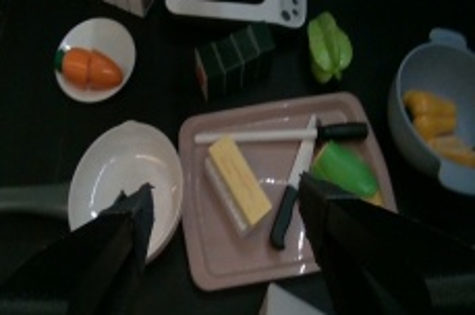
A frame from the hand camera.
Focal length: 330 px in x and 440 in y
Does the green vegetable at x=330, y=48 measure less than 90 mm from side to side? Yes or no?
Yes
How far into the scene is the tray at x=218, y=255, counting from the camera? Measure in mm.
332 mm
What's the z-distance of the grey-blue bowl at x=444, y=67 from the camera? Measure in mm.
373 mm
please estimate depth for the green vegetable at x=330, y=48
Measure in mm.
394 mm
